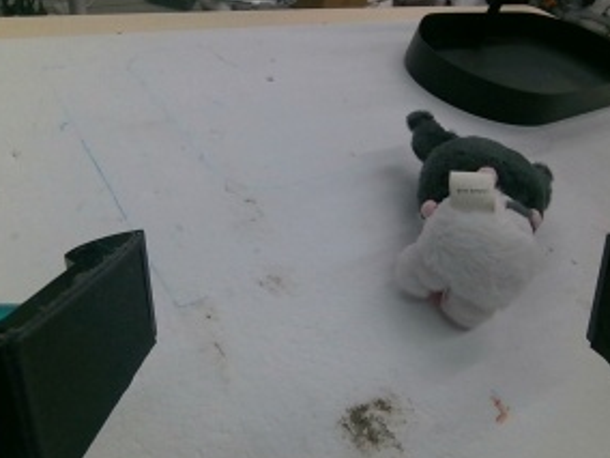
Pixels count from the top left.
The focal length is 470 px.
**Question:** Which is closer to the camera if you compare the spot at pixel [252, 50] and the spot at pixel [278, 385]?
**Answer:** the spot at pixel [278, 385]

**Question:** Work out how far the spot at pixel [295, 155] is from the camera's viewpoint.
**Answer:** 285mm

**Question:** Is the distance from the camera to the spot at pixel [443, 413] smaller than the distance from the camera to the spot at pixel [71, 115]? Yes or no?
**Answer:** yes

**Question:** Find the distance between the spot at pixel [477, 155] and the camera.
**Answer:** 221mm

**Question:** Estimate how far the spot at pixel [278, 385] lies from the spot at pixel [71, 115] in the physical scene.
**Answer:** 203mm

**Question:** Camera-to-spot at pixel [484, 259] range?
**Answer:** 180mm

